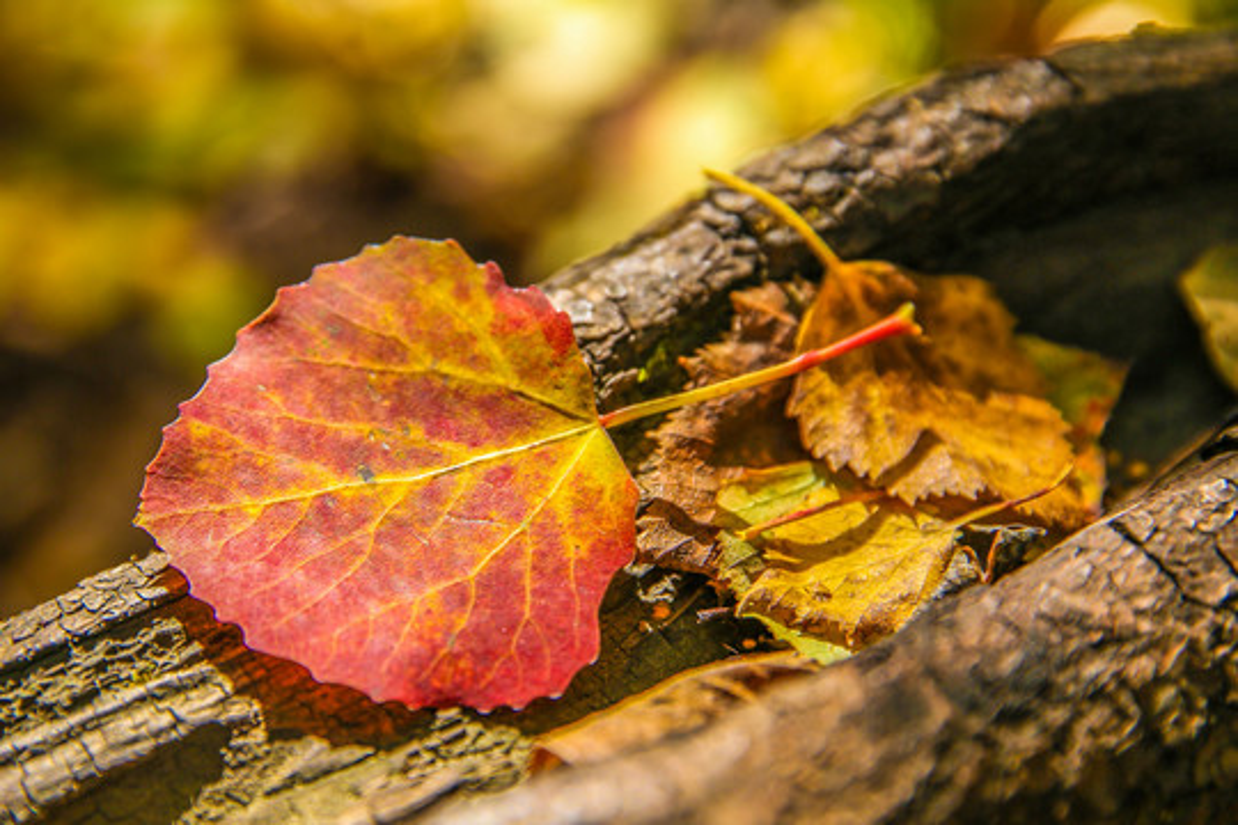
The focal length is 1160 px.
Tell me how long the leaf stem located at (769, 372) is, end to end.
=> About 3.5 cm
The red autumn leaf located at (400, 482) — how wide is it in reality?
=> About 4.4 cm
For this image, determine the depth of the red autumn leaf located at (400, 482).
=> About 11.3 cm
